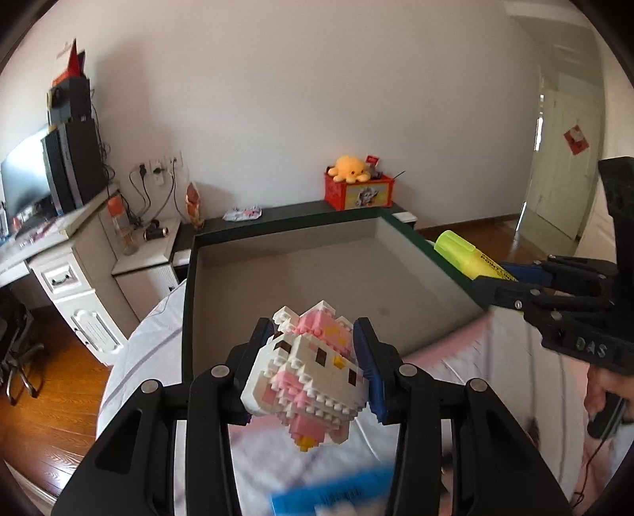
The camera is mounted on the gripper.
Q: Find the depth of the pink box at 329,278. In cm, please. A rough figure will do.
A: 31 centimeters
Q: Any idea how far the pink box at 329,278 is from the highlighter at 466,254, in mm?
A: 188 millimeters
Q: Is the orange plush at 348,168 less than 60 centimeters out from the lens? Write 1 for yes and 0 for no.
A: 0
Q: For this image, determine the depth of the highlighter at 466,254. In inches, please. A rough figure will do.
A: 6 inches
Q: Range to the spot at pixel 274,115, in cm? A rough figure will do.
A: 102 centimeters
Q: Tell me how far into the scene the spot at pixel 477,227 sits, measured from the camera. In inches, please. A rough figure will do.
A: 82 inches
